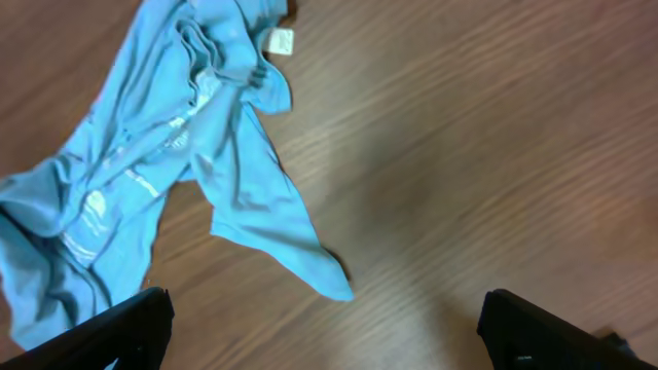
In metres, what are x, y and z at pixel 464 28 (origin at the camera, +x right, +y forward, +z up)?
(0.143, 0.344, 0.161)

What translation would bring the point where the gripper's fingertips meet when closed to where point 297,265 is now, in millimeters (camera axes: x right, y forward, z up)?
(-31, 269, -55)

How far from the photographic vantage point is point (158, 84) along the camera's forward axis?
0.36 m

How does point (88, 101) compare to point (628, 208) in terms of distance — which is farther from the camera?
point (88, 101)

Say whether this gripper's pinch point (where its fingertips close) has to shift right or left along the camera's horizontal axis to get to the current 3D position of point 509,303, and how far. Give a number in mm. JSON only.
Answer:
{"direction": "right", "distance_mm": 46}

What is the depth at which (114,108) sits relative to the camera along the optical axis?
36.3 centimetres

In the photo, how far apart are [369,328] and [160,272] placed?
0.26m

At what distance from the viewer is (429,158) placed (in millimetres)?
362

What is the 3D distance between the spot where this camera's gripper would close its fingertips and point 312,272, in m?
0.28

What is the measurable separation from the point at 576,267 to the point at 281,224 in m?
0.33

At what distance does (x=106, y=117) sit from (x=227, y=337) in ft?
0.95

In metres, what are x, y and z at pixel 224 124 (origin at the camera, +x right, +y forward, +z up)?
(-0.104, 0.343, 0.060)

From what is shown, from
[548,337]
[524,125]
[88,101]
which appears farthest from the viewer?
[88,101]

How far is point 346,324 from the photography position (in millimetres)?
390

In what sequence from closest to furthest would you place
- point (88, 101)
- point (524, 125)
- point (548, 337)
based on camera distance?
point (548, 337) → point (524, 125) → point (88, 101)

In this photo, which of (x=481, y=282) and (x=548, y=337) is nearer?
(x=548, y=337)

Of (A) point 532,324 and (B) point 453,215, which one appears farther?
(B) point 453,215

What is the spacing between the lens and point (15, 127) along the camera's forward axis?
392mm

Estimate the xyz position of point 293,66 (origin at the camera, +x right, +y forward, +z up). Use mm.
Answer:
(-35, 361, 127)

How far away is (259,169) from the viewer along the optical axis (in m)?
0.37

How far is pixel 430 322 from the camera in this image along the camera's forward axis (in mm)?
382

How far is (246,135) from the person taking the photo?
368mm

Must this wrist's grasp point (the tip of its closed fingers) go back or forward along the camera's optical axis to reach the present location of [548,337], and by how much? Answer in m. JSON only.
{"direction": "back", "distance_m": 0.027}

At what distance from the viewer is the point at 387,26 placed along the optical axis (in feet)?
1.15

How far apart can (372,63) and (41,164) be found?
38.0cm

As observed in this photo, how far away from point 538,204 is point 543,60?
0.495ft

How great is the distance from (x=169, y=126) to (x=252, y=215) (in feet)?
0.43
